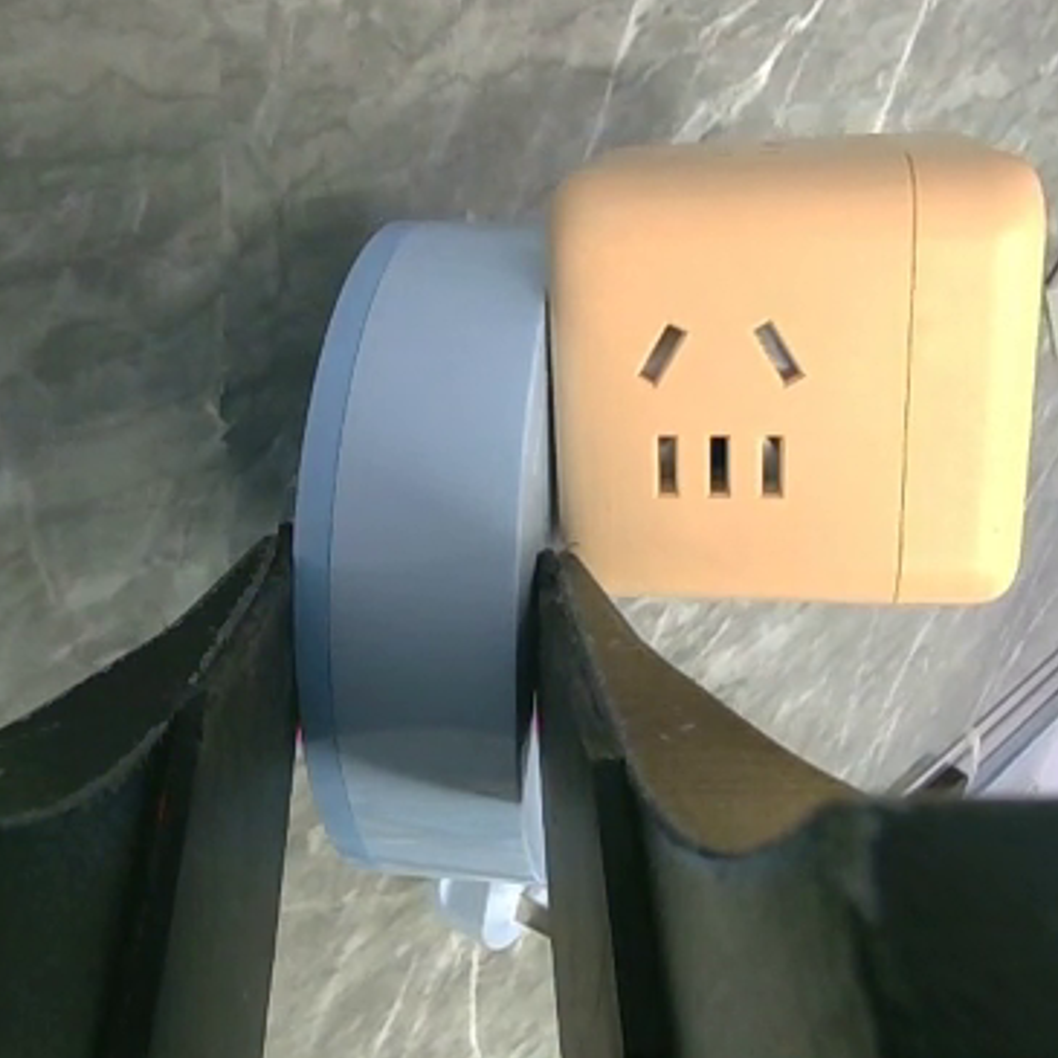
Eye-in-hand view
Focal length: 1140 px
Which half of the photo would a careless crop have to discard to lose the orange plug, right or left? Right.
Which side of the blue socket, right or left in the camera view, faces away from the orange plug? Left.
